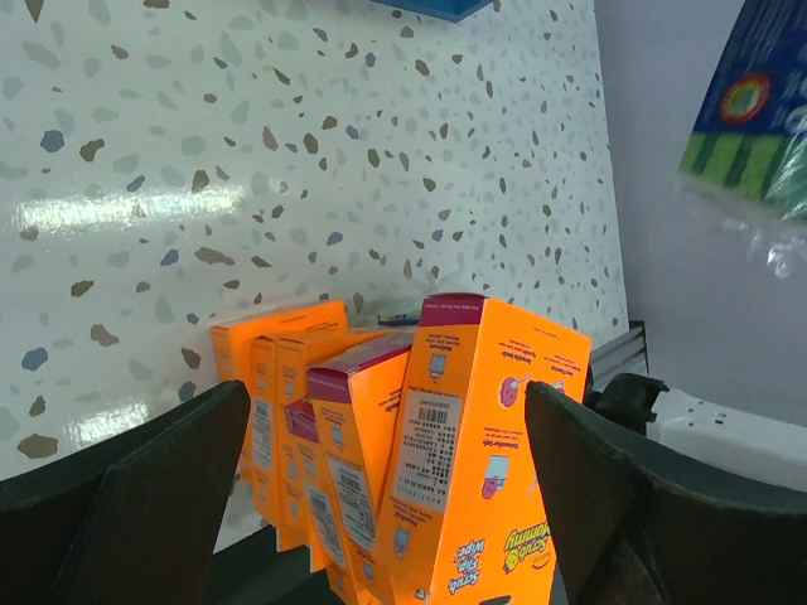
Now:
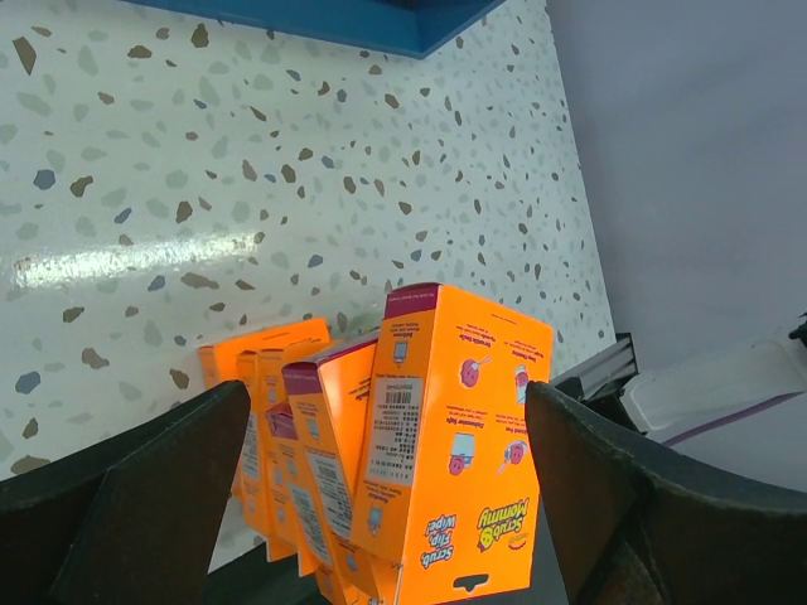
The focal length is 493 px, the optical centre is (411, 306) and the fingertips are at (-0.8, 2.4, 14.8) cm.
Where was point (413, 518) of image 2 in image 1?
[443, 544]
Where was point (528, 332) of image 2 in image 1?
[568, 345]
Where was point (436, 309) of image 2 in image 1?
[480, 325]
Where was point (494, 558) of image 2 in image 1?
[518, 579]
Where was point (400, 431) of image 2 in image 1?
[433, 452]
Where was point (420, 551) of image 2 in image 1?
[448, 578]
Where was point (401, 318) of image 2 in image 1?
[439, 328]
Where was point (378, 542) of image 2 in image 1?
[405, 565]
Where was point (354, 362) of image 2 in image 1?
[386, 371]
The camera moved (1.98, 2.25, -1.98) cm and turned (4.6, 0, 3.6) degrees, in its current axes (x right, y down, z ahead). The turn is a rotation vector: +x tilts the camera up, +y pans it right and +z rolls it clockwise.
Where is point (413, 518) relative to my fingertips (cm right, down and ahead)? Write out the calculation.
In image 1: (443, 544)
Lens distortion: small
Corrected for the turn = (443, 544) rotated by (-4.6, 0, -3.6) degrees = (461, 592)
Shift in y = 592 - 518 = 74 px
Pixels from centre = 592 - 306 = 286 px
Depth = (focal length * move down - pixels from centre * move ahead) / shift = (493 * 2.25 - 286 * (-1.98)) / 74 = (1109.25 - (-566.28)) / 74 = 1675.53 / 74 = 22.6 cm
Right of the camera = (x - centre x) * depth / focal length = (413 - 411) * 22.6 / 493 = 0.1 cm
Down from the camera = (y - centre y) * depth / focal length = (518 - 306) * 22.6 / 493 = 9.7 cm
Offset = (right, down, depth) - fingertips = (0.1, 9.7, 22.6) - (-0.8, 2.4, 14.8) = (0.9, 7.3, 7.8) cm
Between the fingers? no
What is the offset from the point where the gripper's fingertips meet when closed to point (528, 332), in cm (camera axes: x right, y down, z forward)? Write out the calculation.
In image 1: (568, 345)
Lens distortion: small
Corrected for the turn = (568, 345) rotated by (-4.6, 0, -3.6) degrees = (573, 375)
Shift in x = 573 - 528 = 45 px
Pixels from centre = 573 - 411 = 162 px
Depth = (focal length * move right - pixels from centre * move ahead) / shift = (493 * 1.98 - 162 * (-1.98)) / 45 = (976.14 - (-320.76)) / 45 = 1296.9 / 45 = 28.8 cm
Right of the camera = (x - centre x) * depth / focal length = (528 - 411) * 28.8 / 493 = 6.8 cm
Down from the camera = (y - centre y) * depth / focal length = (332 - 306) * 28.8 / 493 = 1.5 cm
Offset = (right, down, depth) - fingertips = (6.8, 1.5, 28.8) - (-0.8, 2.4, 14.8) = (7.6, -0.9, 14.0) cm
Between the fingers? no
